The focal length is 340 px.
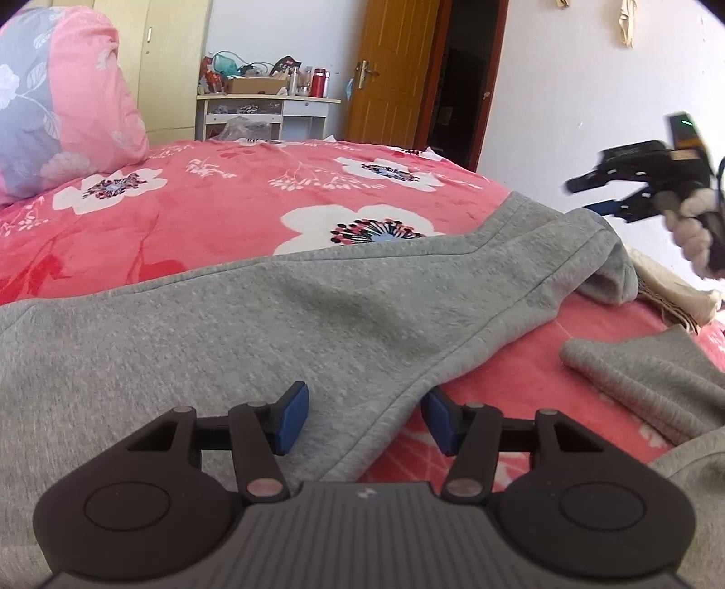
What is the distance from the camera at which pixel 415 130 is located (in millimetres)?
2374

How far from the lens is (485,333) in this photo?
189 mm

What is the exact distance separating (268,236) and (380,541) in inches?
12.23

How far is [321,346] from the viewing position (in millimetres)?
172

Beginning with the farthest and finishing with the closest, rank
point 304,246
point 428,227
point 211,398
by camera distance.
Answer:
point 428,227 → point 304,246 → point 211,398

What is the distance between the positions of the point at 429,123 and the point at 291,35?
50.52 inches

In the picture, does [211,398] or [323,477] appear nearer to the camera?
[323,477]

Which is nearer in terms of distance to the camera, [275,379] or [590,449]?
[590,449]

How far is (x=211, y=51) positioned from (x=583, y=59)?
2.14 metres

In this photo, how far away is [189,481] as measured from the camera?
0.06 metres

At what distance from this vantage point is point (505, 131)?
1678 mm

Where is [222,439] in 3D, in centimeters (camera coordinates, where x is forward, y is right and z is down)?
(9.0, -4.4, 3.9)

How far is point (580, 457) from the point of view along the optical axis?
62mm

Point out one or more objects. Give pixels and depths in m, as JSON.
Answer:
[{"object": "grey sweatshirt", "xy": [272, 317], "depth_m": 0.184}, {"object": "pink floral blanket", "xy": [218, 204], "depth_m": 0.385}]

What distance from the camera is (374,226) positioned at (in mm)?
383

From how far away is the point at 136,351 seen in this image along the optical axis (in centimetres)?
15.1

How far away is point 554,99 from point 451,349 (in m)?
1.87

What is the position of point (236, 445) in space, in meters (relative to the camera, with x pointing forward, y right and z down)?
(0.076, -0.033, 0.034)
